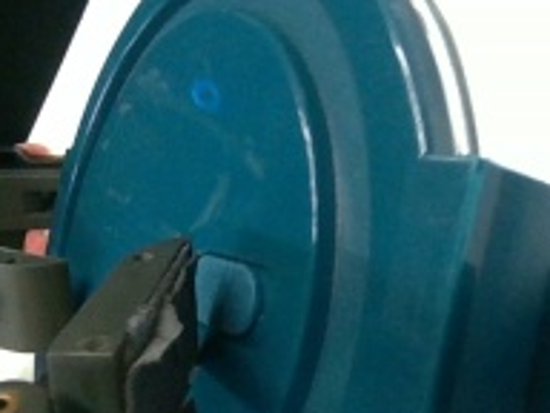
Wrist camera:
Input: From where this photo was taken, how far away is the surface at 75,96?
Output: 43.2 centimetres
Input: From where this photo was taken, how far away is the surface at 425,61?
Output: 7.6 centimetres
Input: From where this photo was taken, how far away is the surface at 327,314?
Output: 8.3 centimetres
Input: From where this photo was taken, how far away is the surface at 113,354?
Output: 6.6 centimetres
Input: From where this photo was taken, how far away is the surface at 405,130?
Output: 7.4 centimetres
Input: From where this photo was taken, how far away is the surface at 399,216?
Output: 7.2 centimetres
